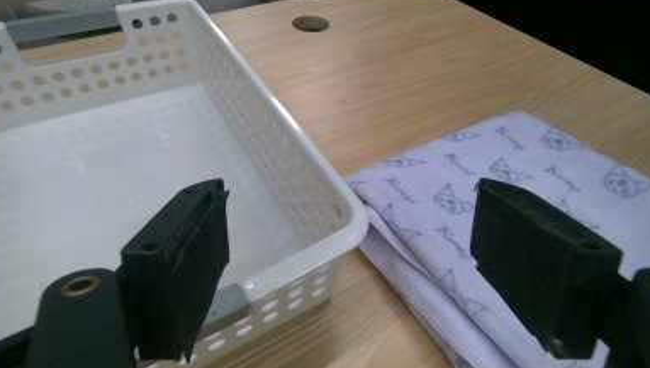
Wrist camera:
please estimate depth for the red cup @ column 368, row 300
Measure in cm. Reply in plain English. I can't tell, because I don't see any red cup.
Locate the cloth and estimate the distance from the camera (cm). column 453, row 202, 25.4 cm
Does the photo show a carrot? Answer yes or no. No.
